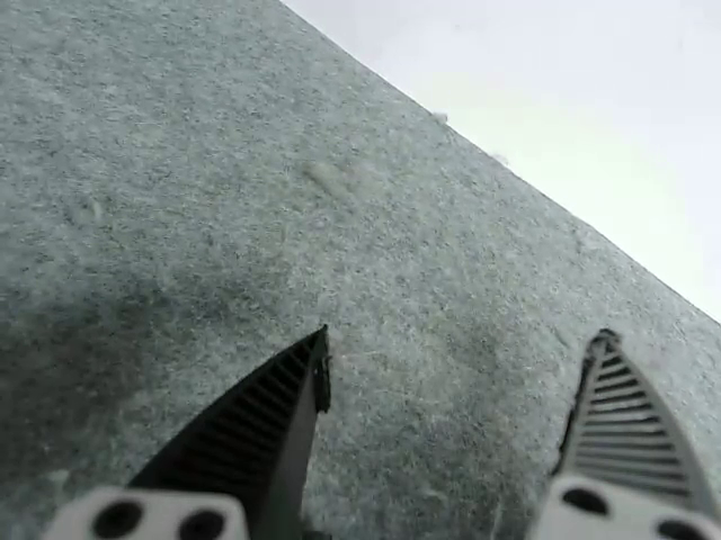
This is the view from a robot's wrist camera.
(1) Range to the surface at x=80, y=145?
(a) 238 millimetres (b) 109 millimetres (c) 74 millimetres (d) 161 millimetres
Solution: (a)
(2) The surface at x=630, y=77 further away than the surface at x=638, y=435?
(a) No (b) Yes
Solution: (b)
(3) Does the camera see the surface at x=687, y=99 from a shorter distance than the surface at x=252, y=412?
(a) Yes (b) No
Solution: (b)
(4) How far away does the surface at x=639, y=320 sit from the point where this was shot?
(a) 731 millimetres (b) 402 millimetres (c) 1328 millimetres (d) 2414 millimetres
Solution: (b)
(5) Let me know the depth of the surface at x=126, y=520.
(a) 18 millimetres (b) 142 millimetres (c) 71 millimetres (d) 35 millimetres
Solution: (c)
